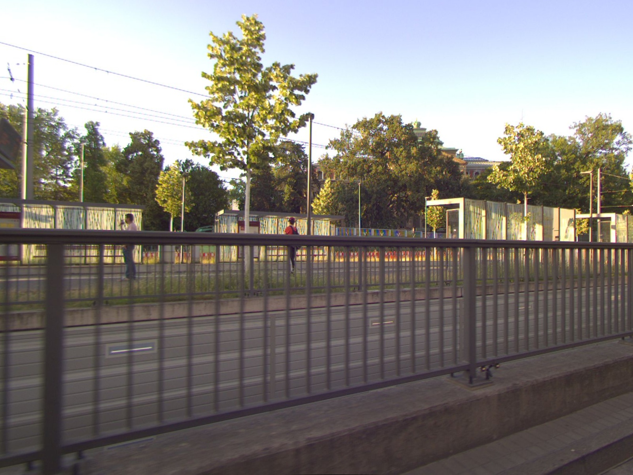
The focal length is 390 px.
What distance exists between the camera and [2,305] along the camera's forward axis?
20.3 feet

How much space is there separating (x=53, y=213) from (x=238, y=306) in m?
16.0

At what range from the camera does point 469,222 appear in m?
14.3

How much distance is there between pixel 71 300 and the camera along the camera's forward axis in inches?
262

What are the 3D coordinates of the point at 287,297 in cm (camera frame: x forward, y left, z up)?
(767, 56, -113)

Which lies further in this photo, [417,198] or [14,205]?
[417,198]

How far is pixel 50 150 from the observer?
209 feet

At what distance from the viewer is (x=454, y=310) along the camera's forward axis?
9.62m

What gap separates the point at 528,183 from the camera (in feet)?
43.7

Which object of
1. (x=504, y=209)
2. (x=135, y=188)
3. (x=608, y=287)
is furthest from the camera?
(x=135, y=188)

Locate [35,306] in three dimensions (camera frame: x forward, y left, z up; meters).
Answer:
(6.17, 4.27, -1.01)

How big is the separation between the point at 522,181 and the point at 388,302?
7.90 m

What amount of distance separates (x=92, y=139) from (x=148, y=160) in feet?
25.2

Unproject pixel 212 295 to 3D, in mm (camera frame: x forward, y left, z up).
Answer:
(7459, 1949, -1058)

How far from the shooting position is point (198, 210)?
56991 mm

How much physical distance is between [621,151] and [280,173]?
61.1 meters

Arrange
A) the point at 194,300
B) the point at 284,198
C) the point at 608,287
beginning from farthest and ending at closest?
the point at 284,198 > the point at 194,300 > the point at 608,287

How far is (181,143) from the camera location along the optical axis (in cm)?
945

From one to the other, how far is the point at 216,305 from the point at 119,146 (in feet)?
253

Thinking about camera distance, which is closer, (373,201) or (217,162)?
(217,162)

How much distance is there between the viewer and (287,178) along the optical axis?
7924cm

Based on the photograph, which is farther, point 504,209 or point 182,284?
point 504,209

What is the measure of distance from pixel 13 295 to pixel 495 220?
14679 millimetres
